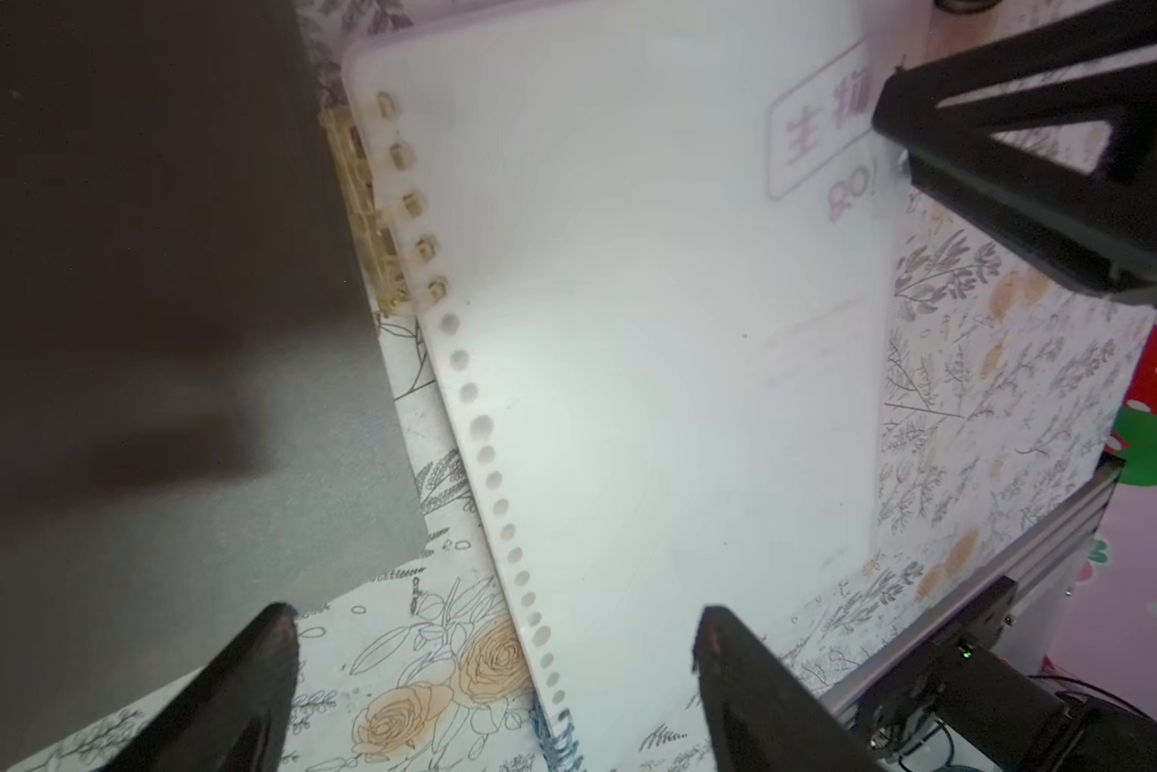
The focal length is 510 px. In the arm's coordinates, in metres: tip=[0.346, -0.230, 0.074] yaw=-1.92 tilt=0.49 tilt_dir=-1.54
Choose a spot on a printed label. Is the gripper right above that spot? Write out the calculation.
Printed label: pixel (824, 129)
Where the gripper would land: (420, 472)
Offset right in the image ≈ 0.144 m
Offset up in the image ≈ 0.089 m
Image right, in the arm's axes = (cos(yaw), sin(yaw)) = (cos(-1.92), sin(-1.92)) = (-0.342, -0.940)
Image up, in the arm's axes = (-sin(yaw), cos(yaw)) = (0.940, -0.342)
Move = offset right × image right + offset up × image up = 0.144 × (-0.342, -0.940) + 0.089 × (0.940, -0.342) = (0.034, -0.166) m
Goal = tip + move = (0.346, -0.230) + (0.034, -0.166) = (0.380, -0.396) m
Length of the move = √(0.034² + (-0.166)²) = 0.169 m
Lined up (within 0.02 m)? 0.169 ≥ 0.02, so no
